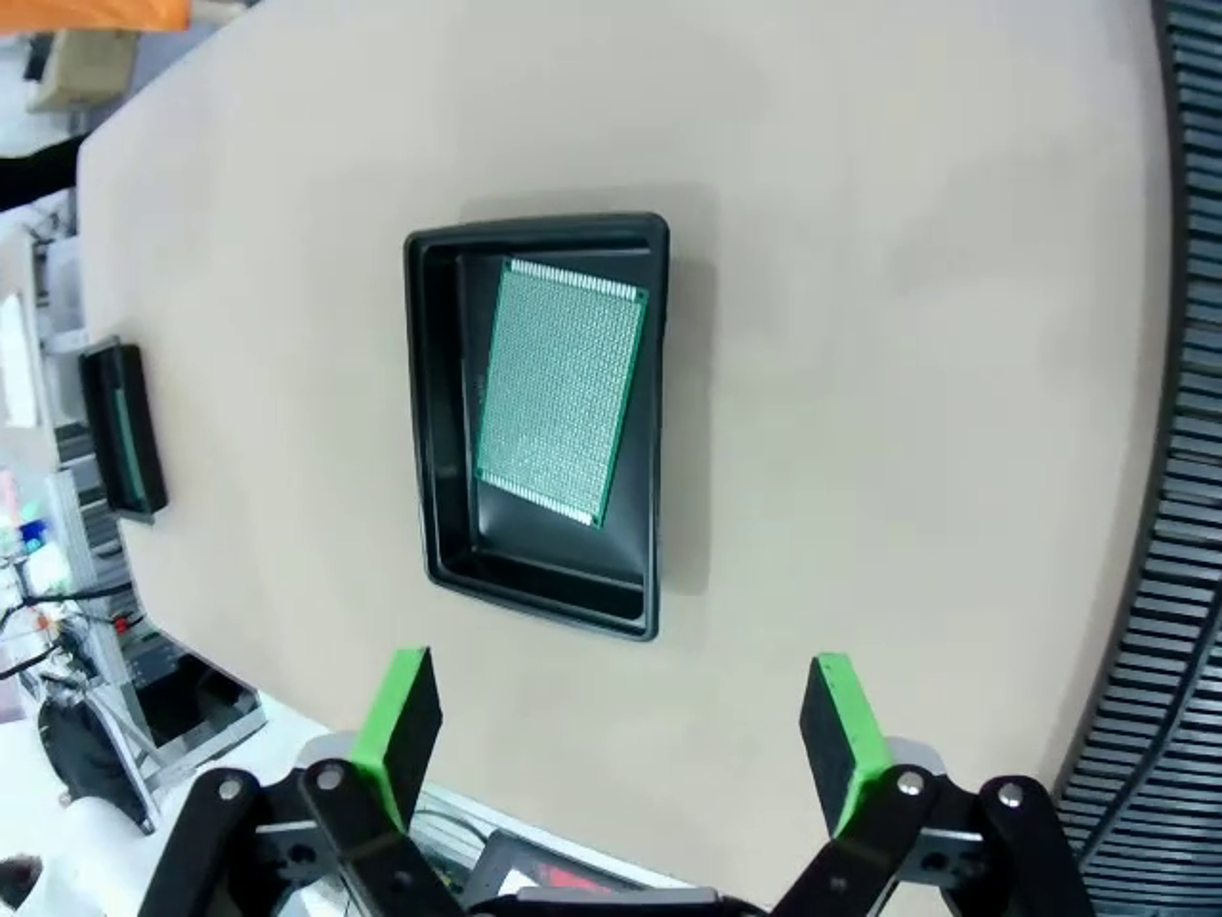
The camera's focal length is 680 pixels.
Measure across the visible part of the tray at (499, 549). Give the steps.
Real size ≈ 18.9 cm
Edges: (536, 218), (536, 614)
Size in the image = 614 - 218 = 396 px
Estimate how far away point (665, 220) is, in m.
0.281
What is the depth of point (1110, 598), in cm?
22.8
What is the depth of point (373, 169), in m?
0.349
